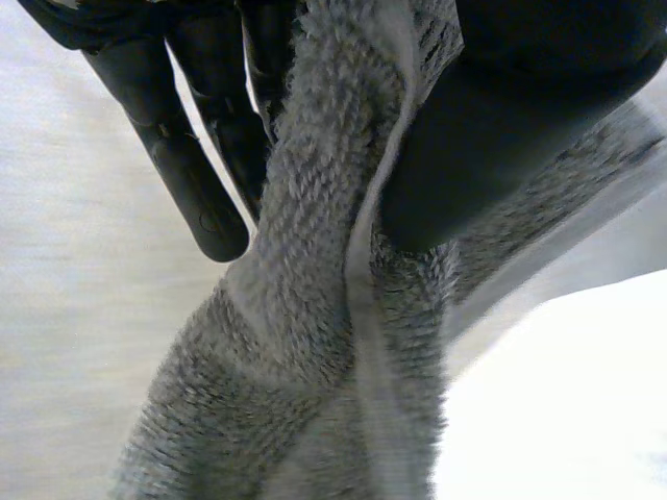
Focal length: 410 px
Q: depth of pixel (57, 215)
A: 571mm.
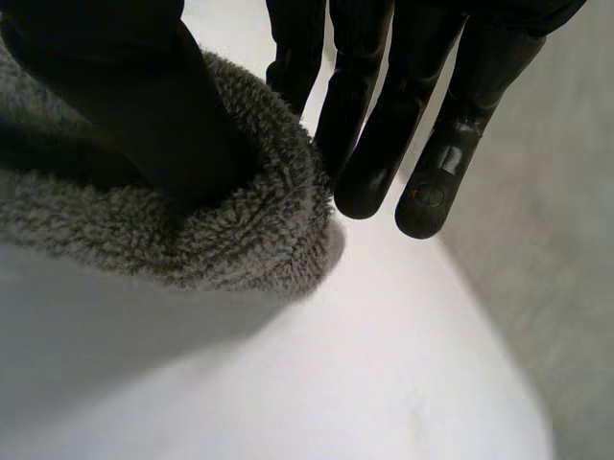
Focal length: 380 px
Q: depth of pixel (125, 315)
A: 175mm.
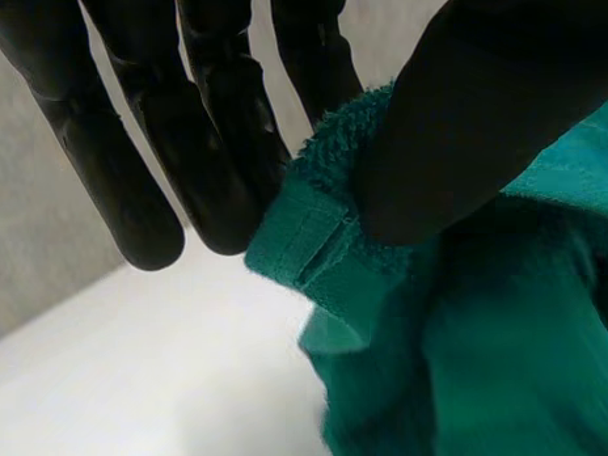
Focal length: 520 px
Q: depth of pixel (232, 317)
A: 405mm.
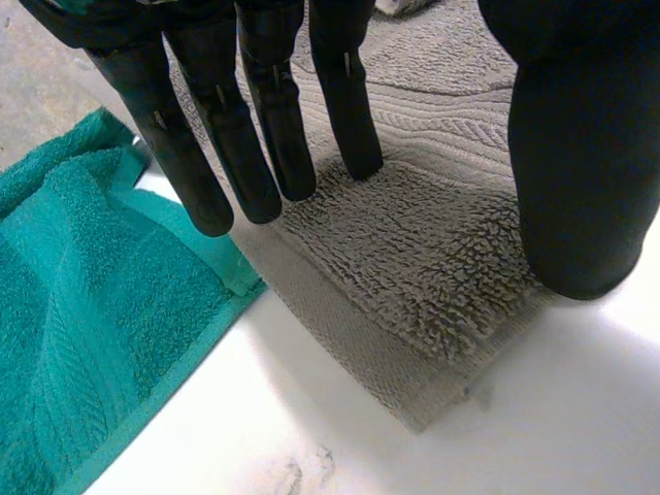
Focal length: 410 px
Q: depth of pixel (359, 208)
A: 151mm.
